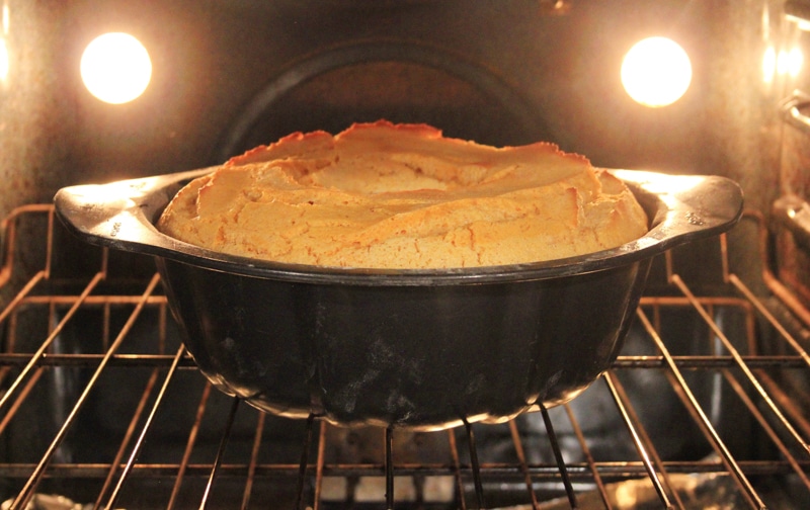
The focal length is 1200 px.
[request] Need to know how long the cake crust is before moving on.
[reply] about 24.0 centimetres
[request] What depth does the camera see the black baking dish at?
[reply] about 54.7 centimetres
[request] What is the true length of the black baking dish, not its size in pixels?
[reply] about 31.6 centimetres
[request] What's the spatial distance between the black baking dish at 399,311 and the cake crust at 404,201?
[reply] about 8.8 centimetres
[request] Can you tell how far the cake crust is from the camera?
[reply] about 61.8 centimetres
